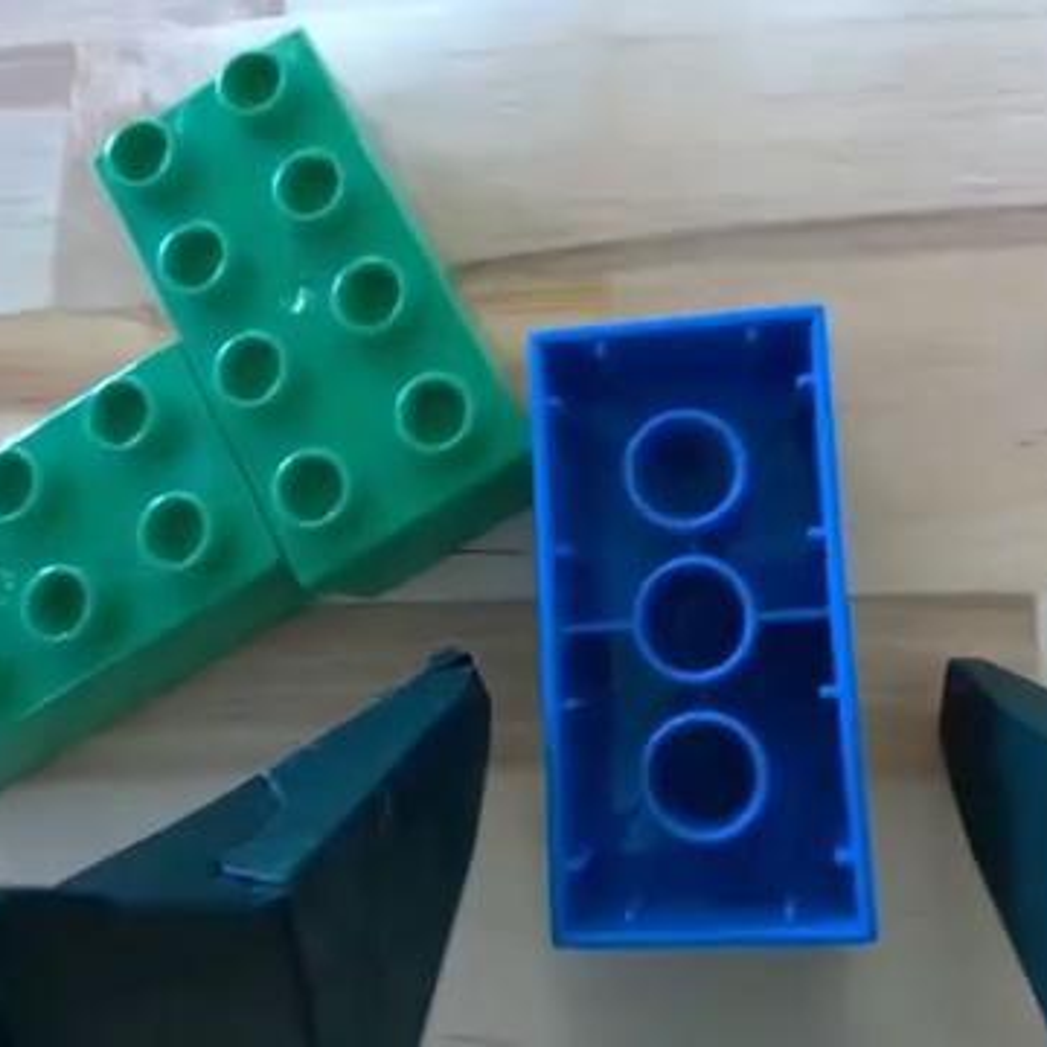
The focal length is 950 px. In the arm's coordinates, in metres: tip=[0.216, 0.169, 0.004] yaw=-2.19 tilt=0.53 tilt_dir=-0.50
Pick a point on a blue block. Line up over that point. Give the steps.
Blue block: pixel (699, 623)
Where the gripper would land: (720, 696)
Error right in the picture: about -0.002 m
Error up in the picture: about 0.007 m
Picture right, in the arm's axes = (cos(yaw), sin(yaw)) = (cos(-2.19), sin(-2.19)) = (-0.580, -0.814)
Picture up, in the arm's axes = (-sin(yaw), cos(yaw)) = (0.814, -0.580)
Move = error right * picture right + error up * picture up = -0.002 * (-0.580, -0.814) + 0.007 * (0.814, -0.580) = (0.007, -0.002) m
Target = tip + move = (0.216, 0.169) + (0.007, -0.002) = (0.223, 0.167) m
Distance to move = sqrt(0.007^2 + (-0.002)^2) = 0.007 m
Lined up before moving (within 0.02 m)? 0.007 < 0.02, so yes
